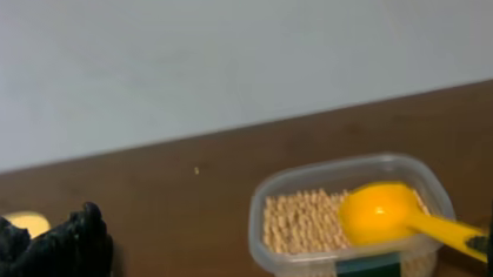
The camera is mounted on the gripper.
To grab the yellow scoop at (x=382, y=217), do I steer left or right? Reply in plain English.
Compared with the jaws, the yellow scoop at (x=382, y=217) is off to the right.

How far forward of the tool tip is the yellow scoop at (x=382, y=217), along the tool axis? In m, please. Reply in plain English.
Projected onto the approach axis, the distance from the fingertips to the yellow scoop at (x=382, y=217) comes to 0.163 m.

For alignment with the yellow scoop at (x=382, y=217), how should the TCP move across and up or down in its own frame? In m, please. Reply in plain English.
The sideways and vertical offset from the gripper's axis to the yellow scoop at (x=382, y=217) is 0.072 m right and 0.133 m down.

